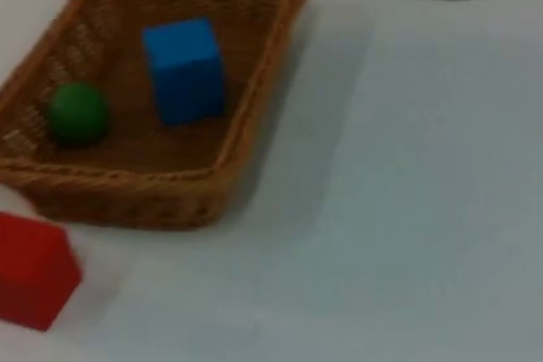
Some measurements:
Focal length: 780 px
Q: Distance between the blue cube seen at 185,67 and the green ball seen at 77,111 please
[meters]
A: 0.082 m
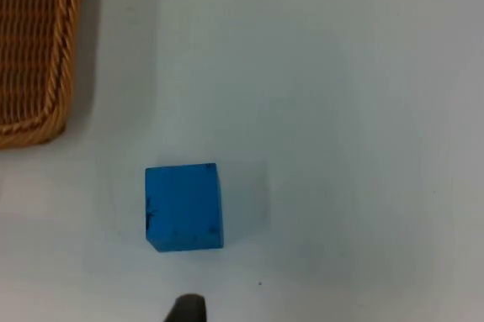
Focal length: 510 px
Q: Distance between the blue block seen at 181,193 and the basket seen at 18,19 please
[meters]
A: 0.225 m
